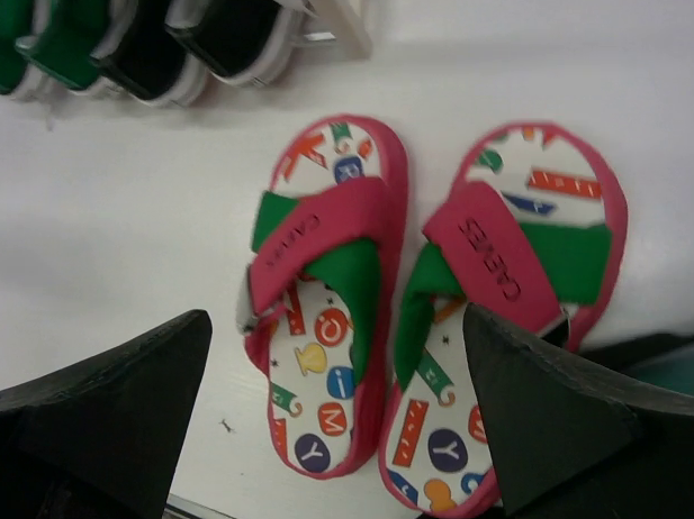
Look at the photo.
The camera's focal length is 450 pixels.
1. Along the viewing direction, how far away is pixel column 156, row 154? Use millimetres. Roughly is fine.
around 412 millimetres
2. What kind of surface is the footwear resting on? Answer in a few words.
A plain, whitish flat surface
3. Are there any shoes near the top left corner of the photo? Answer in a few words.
Yes, there are.
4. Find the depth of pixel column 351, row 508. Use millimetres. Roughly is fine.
around 328 millimetres
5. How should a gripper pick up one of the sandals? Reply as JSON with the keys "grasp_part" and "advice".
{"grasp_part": "strap", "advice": "Close gently on the strap, lift slowly, and avoid pulling hard enough to tear it from the sole."}
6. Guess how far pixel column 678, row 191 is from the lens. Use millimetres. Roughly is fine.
around 263 millimetres
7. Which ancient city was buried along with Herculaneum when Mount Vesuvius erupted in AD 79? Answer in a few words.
Pompeii
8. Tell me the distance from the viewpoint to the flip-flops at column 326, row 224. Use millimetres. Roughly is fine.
around 255 millimetres
